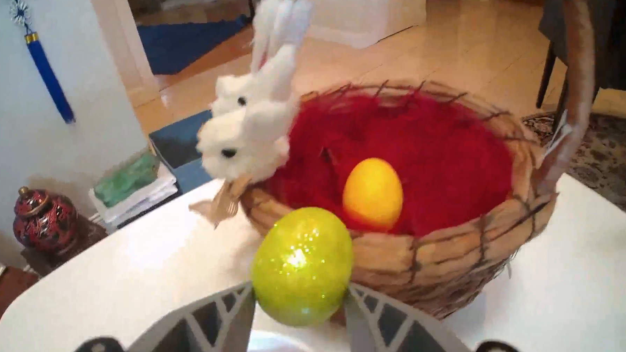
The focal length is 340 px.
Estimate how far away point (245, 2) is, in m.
4.23
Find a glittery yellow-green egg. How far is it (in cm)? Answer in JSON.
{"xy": [301, 267], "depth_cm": 11.5}
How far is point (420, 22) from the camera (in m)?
3.38
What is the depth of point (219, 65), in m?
3.03
